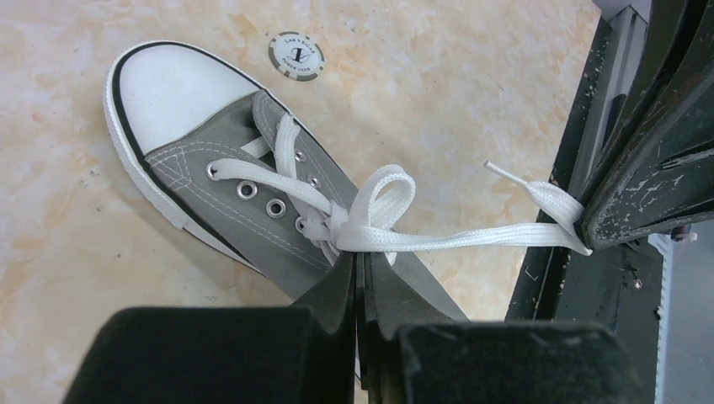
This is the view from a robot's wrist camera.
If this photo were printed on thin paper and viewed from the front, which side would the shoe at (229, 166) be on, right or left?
Left.
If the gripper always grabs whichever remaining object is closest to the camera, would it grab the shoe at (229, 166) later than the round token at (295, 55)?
No.
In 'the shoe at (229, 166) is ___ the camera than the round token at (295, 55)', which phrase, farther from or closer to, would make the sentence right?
Closer to.
